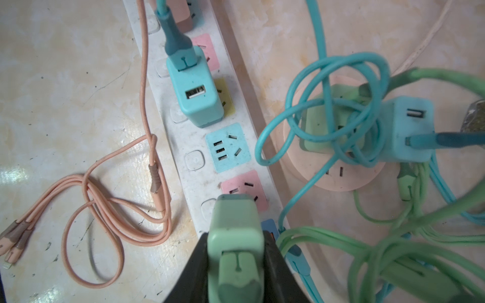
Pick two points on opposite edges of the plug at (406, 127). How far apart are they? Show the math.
Actual span ≈ 4.1 cm
Endpoints: (406, 161), (407, 96)
Span in pixels = √((407 - 406)² + (161 - 96)²) = 65 px
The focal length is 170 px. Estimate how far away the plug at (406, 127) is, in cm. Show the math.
Depth = focal length × actual span / span in pixels = 170 × 4.1 / 65 = 10.7 cm
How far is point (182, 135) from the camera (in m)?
0.151
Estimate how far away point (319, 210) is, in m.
0.178
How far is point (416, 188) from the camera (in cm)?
14.9
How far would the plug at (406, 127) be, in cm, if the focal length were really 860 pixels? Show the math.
Depth = focal length × actual span / span in pixels = 860 × 4.1 / 65 = 54.2 cm
